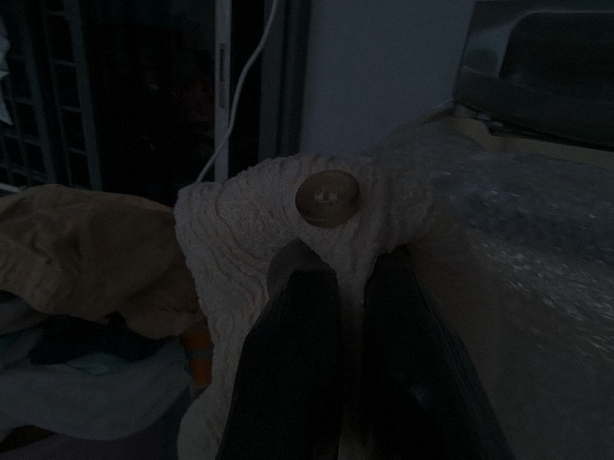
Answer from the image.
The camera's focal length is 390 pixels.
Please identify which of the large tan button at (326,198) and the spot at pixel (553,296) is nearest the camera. the large tan button at (326,198)
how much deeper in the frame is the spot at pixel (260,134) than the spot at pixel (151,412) 497 mm
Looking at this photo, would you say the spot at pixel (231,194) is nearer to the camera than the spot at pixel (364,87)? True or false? true
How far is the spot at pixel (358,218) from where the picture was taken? 76 mm
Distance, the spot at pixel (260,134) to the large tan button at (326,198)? 883 mm
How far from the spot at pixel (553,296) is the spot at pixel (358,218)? 218 mm
